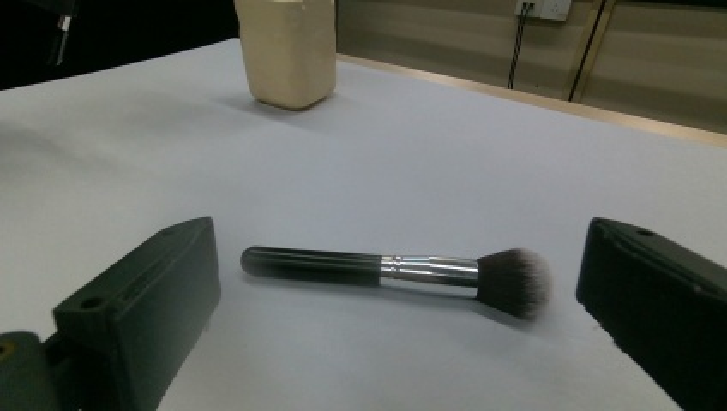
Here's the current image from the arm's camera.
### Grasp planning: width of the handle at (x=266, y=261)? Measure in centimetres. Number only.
1.6

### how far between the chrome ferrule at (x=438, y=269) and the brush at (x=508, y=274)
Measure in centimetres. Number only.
3.5

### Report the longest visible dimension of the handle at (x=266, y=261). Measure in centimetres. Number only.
7.8

